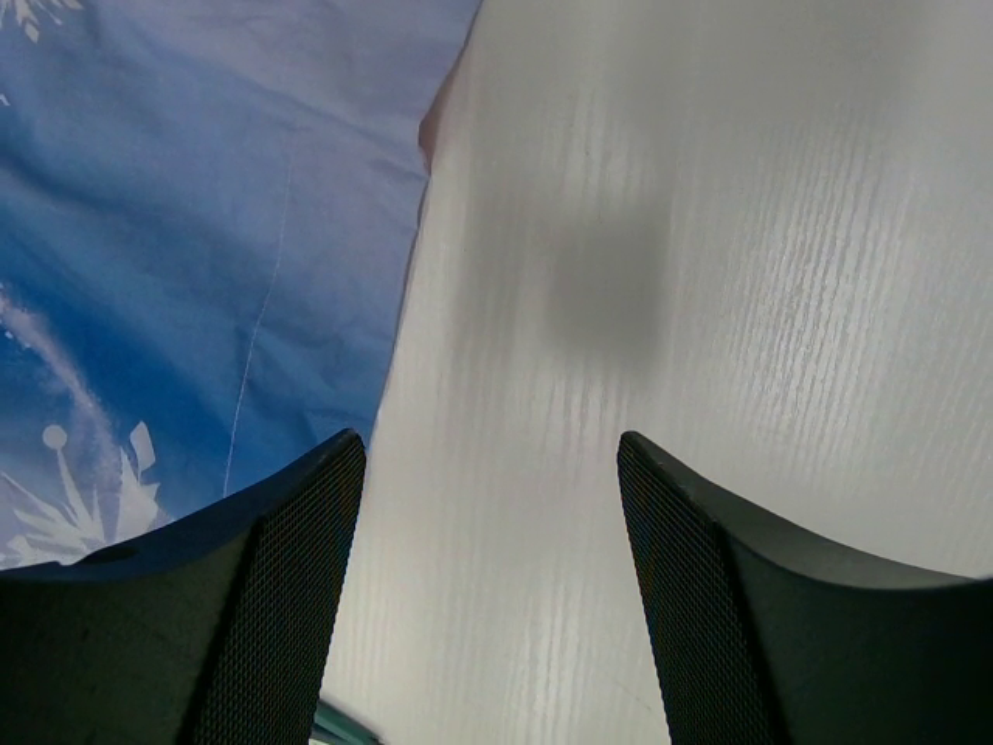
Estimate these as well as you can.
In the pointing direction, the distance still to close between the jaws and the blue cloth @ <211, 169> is 9.2 centimeters.
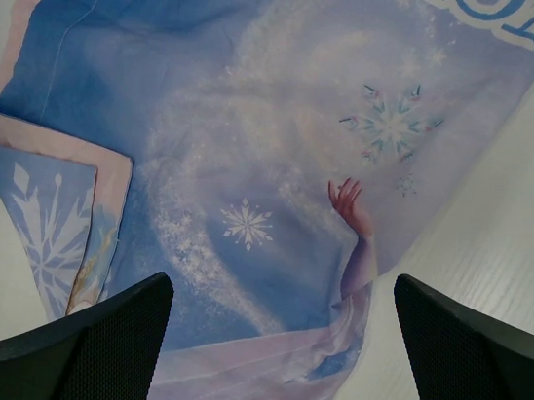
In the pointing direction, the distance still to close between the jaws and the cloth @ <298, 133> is 16.0 centimeters.
